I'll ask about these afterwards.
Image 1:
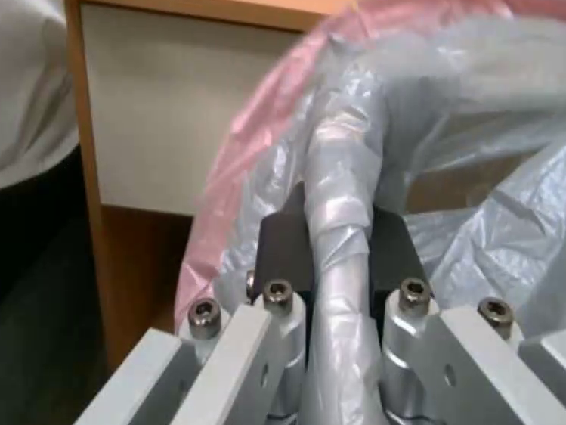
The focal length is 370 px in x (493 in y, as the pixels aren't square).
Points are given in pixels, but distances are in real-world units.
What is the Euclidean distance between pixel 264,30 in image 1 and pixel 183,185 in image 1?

14.1 centimeters

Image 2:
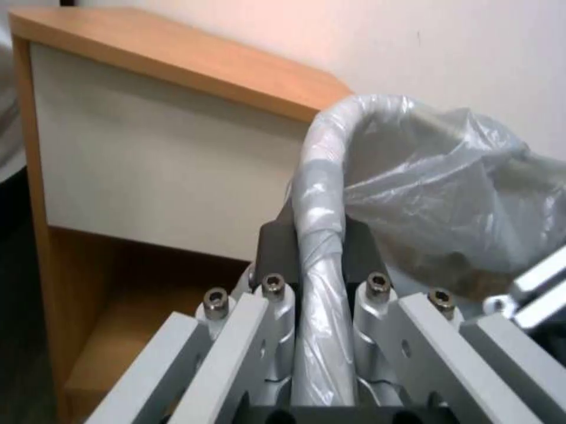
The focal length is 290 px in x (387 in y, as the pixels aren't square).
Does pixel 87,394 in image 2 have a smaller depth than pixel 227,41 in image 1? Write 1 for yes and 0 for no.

0

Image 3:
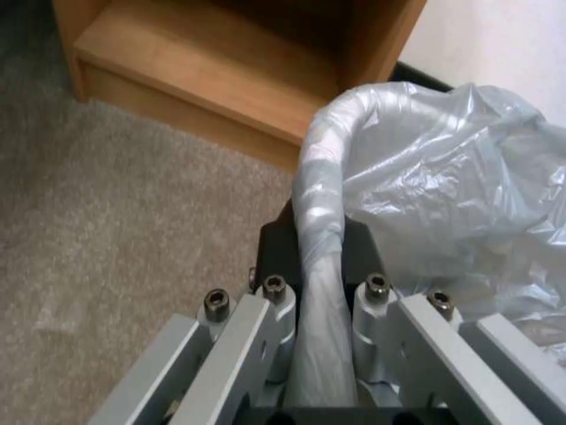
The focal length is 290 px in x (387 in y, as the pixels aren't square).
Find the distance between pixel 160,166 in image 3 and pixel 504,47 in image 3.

73.1 centimeters

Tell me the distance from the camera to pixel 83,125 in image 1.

35.4 centimeters

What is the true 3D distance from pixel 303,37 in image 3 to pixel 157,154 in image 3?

31.1 centimeters

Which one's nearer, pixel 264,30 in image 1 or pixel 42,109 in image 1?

pixel 264,30 in image 1

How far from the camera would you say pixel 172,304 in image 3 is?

32.6 centimeters

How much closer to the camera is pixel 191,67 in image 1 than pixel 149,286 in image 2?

26.1 centimeters

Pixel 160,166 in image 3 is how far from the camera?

40.4 centimeters

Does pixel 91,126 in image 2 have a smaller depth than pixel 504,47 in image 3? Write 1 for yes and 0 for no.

1

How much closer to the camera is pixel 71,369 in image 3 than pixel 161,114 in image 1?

7.2 centimeters

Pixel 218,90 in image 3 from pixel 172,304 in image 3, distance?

23.1 centimeters

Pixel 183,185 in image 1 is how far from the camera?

37.1 centimeters

